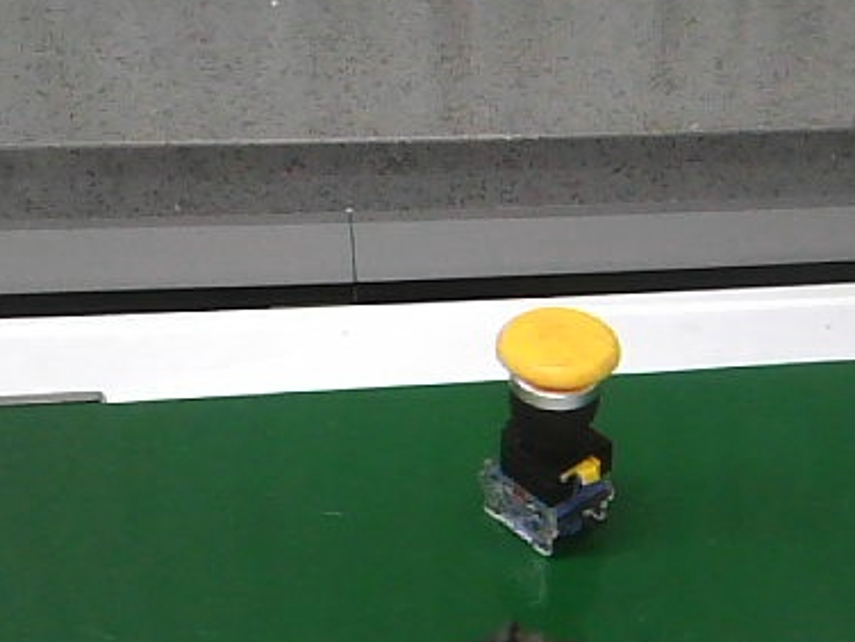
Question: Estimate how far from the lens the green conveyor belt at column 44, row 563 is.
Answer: about 36.2 centimetres

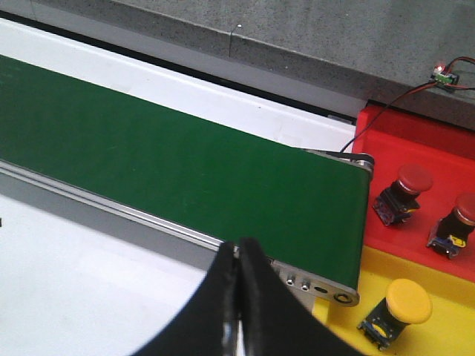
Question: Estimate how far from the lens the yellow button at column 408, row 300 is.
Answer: about 30.8 centimetres

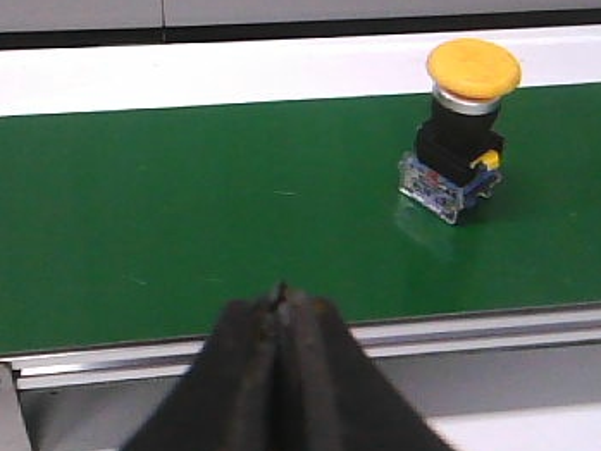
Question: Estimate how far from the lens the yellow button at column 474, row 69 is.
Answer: about 34.1 centimetres

